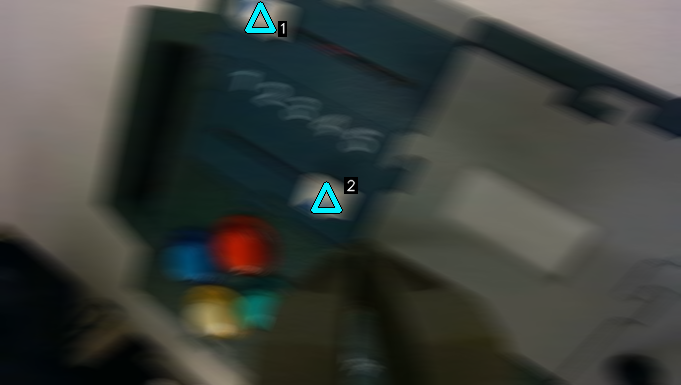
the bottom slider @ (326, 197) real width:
0.02 m.
